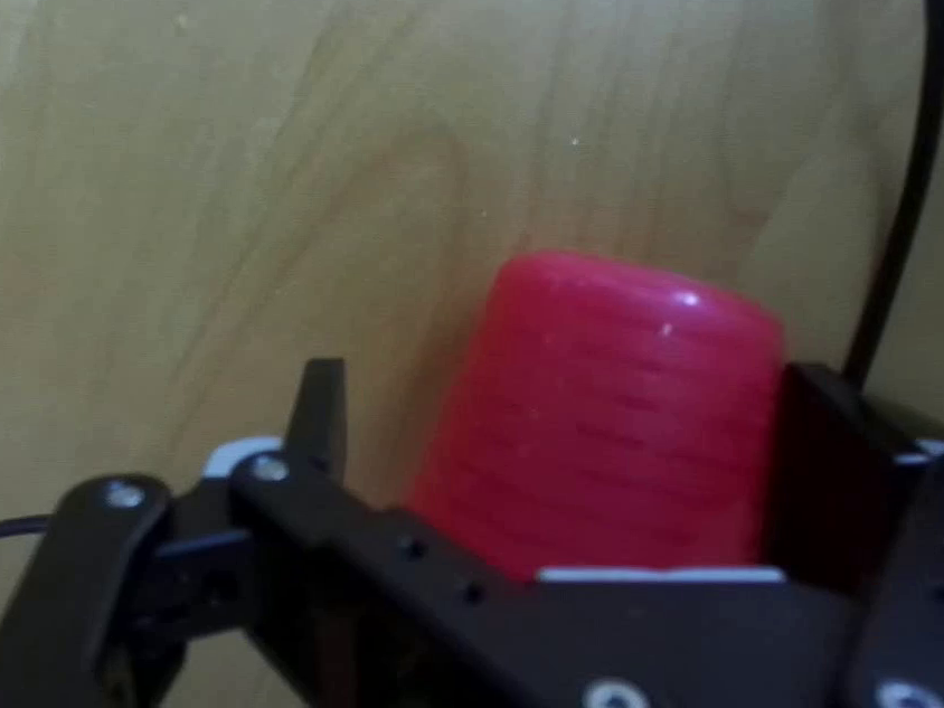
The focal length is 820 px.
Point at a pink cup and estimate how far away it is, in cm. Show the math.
Pixel: (598, 418)
Edges: (442, 404), (772, 442)
Apparent span = sqrt((772 - 442)^2 + (442 - 404)^2) = 332 px
True span: about 6.3 cm
Distance from the camera = focal length * true span / apparent span = 820 * 6.3 / 332 = 15.6 cm
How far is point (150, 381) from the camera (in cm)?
20.3
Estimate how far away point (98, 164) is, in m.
0.194
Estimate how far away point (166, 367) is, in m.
0.202
